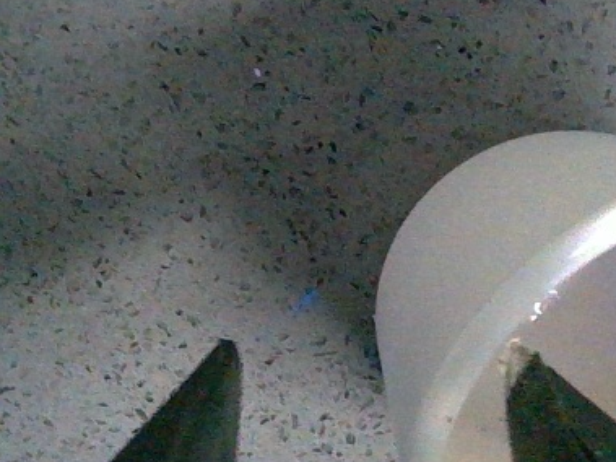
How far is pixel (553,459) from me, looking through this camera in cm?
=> Maybe 8.3 centimeters.
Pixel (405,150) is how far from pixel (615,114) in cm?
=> I get 5.2 centimeters.
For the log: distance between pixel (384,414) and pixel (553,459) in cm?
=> 8.9 centimeters
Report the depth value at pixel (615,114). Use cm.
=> The camera is 15.6 centimeters from pixel (615,114).
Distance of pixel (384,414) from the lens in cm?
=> Maybe 16.9 centimeters.
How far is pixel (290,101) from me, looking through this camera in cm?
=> Approximately 15.4 centimeters.
